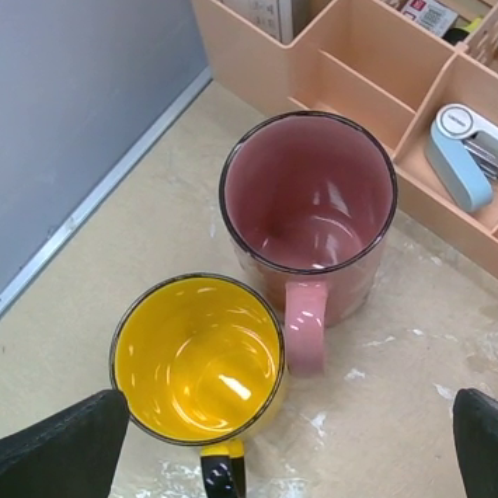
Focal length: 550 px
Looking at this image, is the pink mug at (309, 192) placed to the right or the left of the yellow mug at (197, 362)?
right

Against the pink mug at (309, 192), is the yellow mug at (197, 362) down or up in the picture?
down

